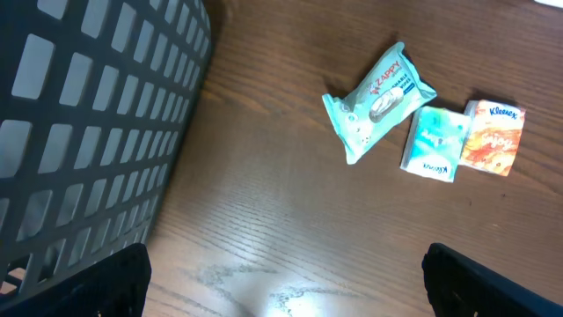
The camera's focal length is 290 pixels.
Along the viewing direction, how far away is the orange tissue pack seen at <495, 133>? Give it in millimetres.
297 millimetres
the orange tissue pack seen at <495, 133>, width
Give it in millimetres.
50 millimetres
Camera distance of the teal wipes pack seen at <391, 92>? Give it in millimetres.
296 millimetres
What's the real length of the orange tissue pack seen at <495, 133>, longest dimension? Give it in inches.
2.8 inches
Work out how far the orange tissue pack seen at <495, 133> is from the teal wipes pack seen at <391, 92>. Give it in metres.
0.118 metres
